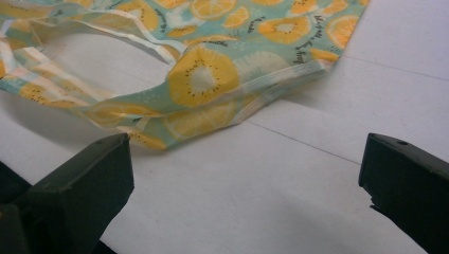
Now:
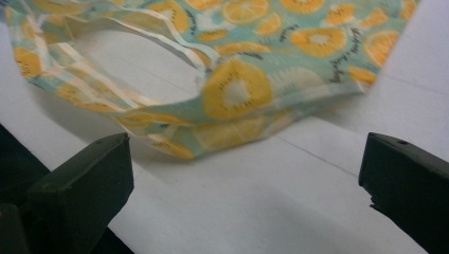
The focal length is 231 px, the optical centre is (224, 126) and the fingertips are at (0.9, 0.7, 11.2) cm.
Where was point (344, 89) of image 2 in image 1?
[308, 69]
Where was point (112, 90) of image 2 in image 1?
[81, 88]
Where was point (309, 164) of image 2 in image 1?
[281, 145]
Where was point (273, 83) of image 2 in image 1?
[239, 67]
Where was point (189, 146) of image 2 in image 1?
[161, 137]
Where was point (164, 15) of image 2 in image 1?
[133, 14]
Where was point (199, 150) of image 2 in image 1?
[172, 140]
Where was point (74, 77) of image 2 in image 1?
[39, 77]
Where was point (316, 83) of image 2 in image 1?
[281, 65]
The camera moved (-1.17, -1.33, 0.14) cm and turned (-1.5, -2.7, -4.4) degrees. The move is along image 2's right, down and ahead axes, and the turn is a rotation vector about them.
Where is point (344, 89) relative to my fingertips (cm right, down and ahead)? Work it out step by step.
Match in image 1: (308, 69)
Lens distortion: small
Corrected for the turn = (308, 69) rotated by (1.5, 2.7, 4.4) degrees = (326, 69)
Disparity in y = 69 − 89 = -20 px
Pixels from centre = 69 − 126 = -57 px
Depth = (focal length × move down − pixels from centre × move ahead) ÷ disparity = (231 × (-1.33) − (-57) × 0.14) ÷ (-20) = (-307.23 − (-7.98)) ÷ (-20) = -299.25 ÷ (-20) = 15.0 cm
Right of the camera = (x − centre x) × depth ÷ focal length = (344 − 224) × 15.0 ÷ 231 = 7.8 cm
Down from the camera = (y − centre y) × depth ÷ focal length = (89 − 126) × 15.0 ÷ 231 = -2.4 cm
Offset = (right, down, depth) − fingertips = (7.8, -2.4, 15.0) − (0.9, 0.7, 11.2) = (6.9, -3.1, 3.8) cm
Between the fingers? no
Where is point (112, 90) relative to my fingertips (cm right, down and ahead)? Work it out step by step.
Match in image 1: (81, 88)
Lens distortion: small
Corrected for the turn = (81, 88) rotated by (1.5, 2.7, 4.4) degrees = (98, 73)
Disparity in y = 73 − 90 = -17 px
Pixels from centre = 73 − 126 = -53 px
Depth = (focal length × move down − pixels from centre × move ahead) ÷ disparity = (231 × (-1.33) − (-53) × 0.14) ÷ (-17) = (-307.23 − (-7.42)) ÷ (-17) = -299.81 ÷ (-17) = 17.6 cm
Right of the camera = (x − centre x) × depth ÷ focal length = (112 − 224) × 17.6 ÷ 231 = -8.5 cm
Down from the camera = (y − centre y) × depth ÷ focal length = (90 − 126) × 17.6 ÷ 231 = -2.7 cm
Offset = (right, down, depth) − fingertips = (-8.5, -2.7, 17.6) − (0.9, 0.7, 11.2) = (-9.4, -3.4, 6.4) cm
Between the fingers? no
